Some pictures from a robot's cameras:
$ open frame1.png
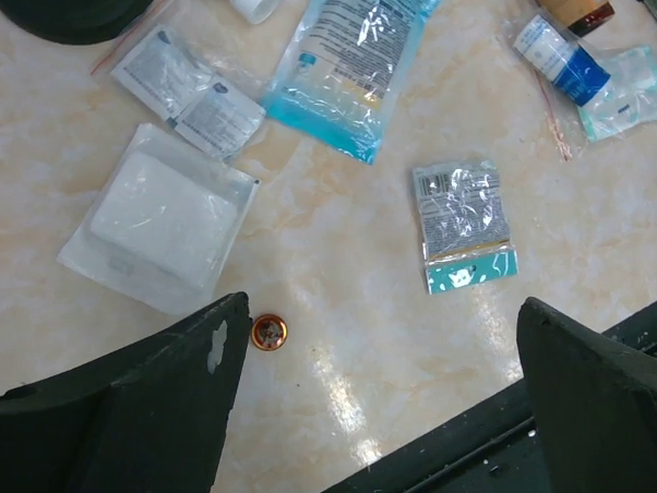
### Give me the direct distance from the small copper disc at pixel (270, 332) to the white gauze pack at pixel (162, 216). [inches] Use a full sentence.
A straight line from the small copper disc at pixel (270, 332) to the white gauze pack at pixel (162, 216) would be 4.3 inches long.

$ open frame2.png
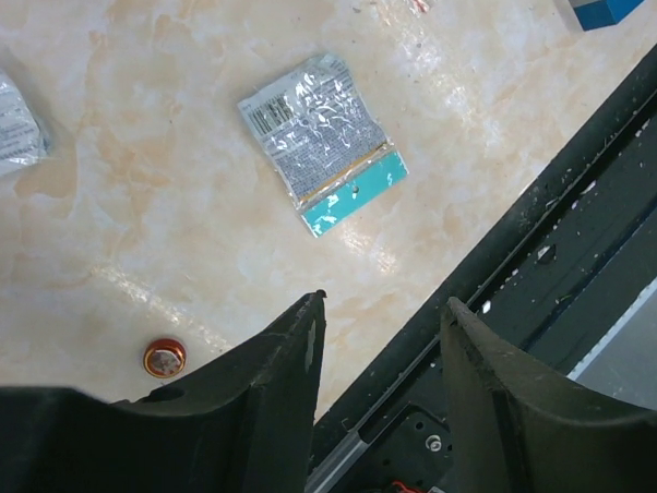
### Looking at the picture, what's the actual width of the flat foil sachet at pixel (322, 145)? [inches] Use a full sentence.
The flat foil sachet at pixel (322, 145) has a width of 2.7 inches.

